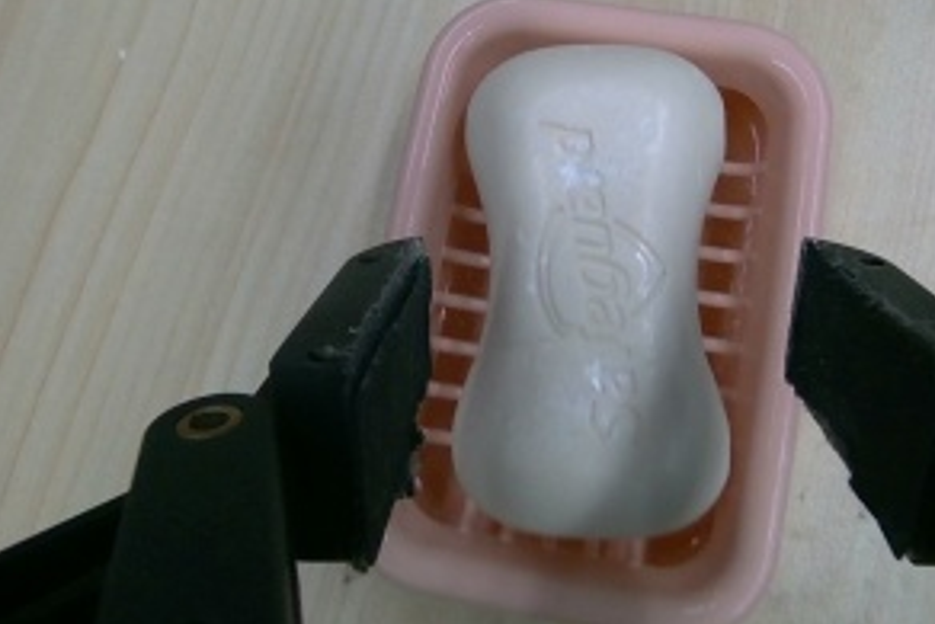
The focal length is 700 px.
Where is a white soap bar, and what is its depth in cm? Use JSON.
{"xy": [593, 296], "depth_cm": 12.1}
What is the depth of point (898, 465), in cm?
7.6
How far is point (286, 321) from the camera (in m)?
0.172
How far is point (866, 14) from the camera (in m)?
0.173
